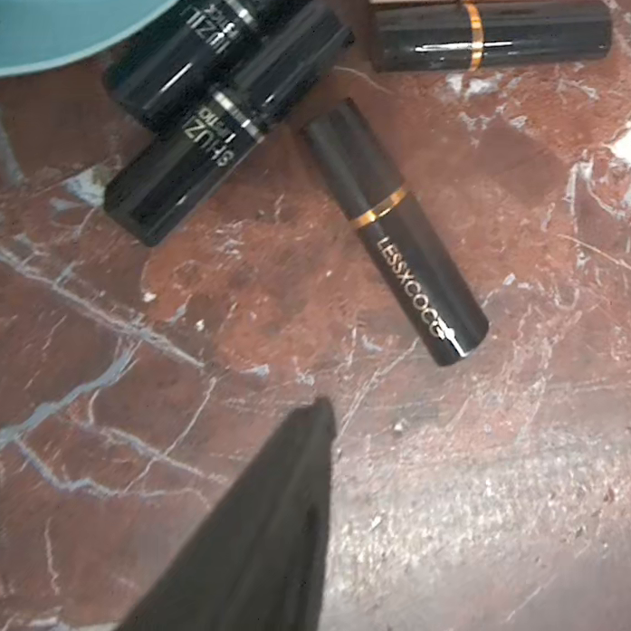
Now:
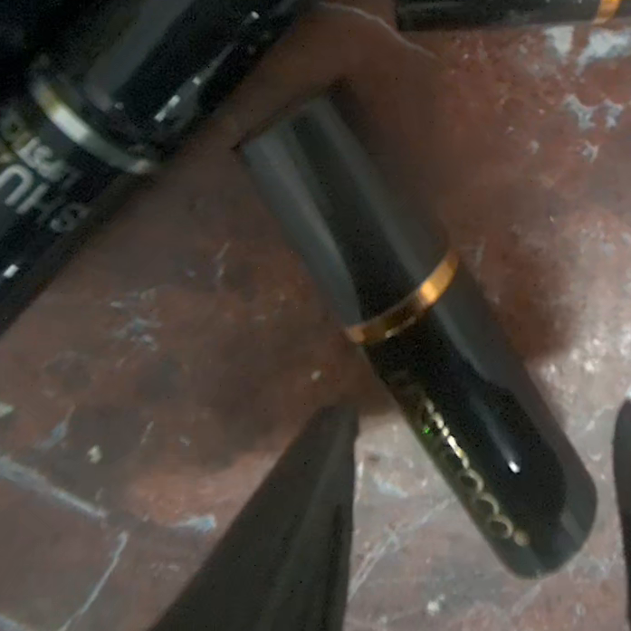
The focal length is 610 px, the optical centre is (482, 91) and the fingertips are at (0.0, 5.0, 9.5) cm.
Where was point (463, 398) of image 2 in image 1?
[416, 253]
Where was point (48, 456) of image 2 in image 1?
[173, 327]
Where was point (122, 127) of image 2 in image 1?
[254, 112]
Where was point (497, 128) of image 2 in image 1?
[425, 130]
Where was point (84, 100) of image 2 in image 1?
[237, 100]
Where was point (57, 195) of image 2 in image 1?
[222, 146]
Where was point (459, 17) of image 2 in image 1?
[408, 63]
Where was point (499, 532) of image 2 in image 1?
[437, 333]
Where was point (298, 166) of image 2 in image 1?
[330, 135]
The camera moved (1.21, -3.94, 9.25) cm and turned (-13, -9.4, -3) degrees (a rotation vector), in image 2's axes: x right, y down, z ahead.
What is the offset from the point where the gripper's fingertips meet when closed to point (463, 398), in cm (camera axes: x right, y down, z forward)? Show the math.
Match in image 1: (416, 253)
Lens distortion: small
Corrected for the turn = (416, 253) rotated by (13, 9.4, 3) degrees = (513, 109)
Parallax in y = 109 - 398 = -289 px
Pixels from centre = 109 - 91 = 18 px
Depth = (focal length * move down - pixels from centre * move ahead) / parallax = (610 * (-3.94) - 18 * 9.25) / (-289) = (-2403.4 - 166.5) / (-289) = -2569.9 / (-289) = 8.9 cm
Right of the camera ≈ -0.3 cm
Down from the camera ≈ 4.2 cm
From the fingertips = (right, down, depth) - fingertips = (-0.3, 4.2, 8.9) - (0.0, 5.0, 9.5) = (-0.3, -0.8, -0.6) cm
Would the fingertips close on that exact spot? maybe
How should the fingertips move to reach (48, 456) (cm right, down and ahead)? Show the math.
Match in image 1: (173, 327)
Lens distortion: small
Corrected for the turn = (173, 327) rotated by (13, 9.4, 3) degrees = (296, 157)
Parallax in y = 157 - 456 = -299 px
Pixels from centre = 157 - 91 = 66 px
Depth = (focal length * move down - pixels from centre * move ahead) / parallax = (610 * (-3.94) - 66 * 9.25) / (-299) = (-2403.4 - 610.5) / (-299) = -3013.9 / (-299) = 10.1 cm
Right of the camera ≈ -7.2 cm
Down from the camera ≈ 5.7 cm
From the fingertips = (right, down, depth) - fingertips = (-7.2, 5.7, 10.1) - (0.0, 5.0, 9.5) = (-7.2, 0.7, 0.6) cm
Would the fingertips close on that exact spot? no
